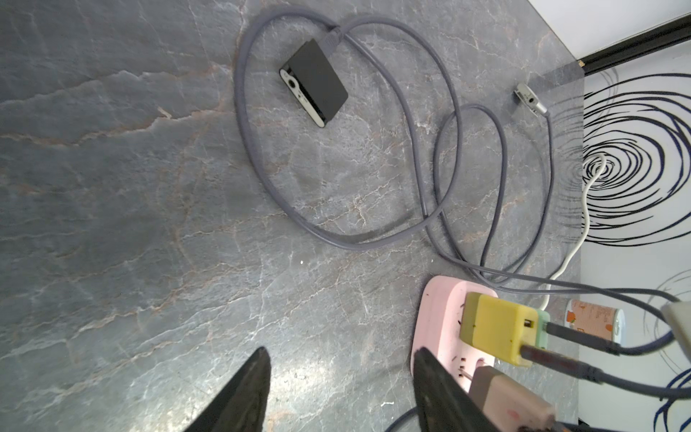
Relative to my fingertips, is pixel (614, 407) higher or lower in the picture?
lower
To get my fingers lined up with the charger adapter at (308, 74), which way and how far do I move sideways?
left: 2.1 centimetres
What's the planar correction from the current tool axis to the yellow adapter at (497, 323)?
right: 12.2 centimetres / down: 6.6 centimetres
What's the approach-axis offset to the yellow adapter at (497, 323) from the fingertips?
7.2 centimetres
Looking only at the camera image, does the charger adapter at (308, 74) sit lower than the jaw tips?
no
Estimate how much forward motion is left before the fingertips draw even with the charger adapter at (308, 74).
10.8 centimetres
